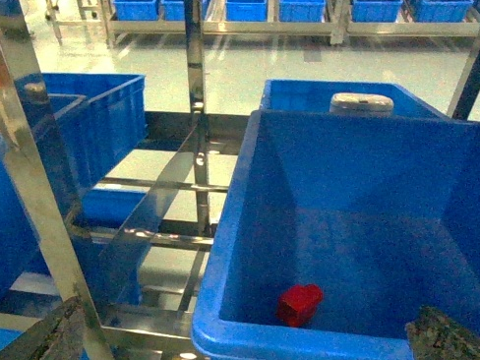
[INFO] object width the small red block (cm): 6.0
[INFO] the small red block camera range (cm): 45.6
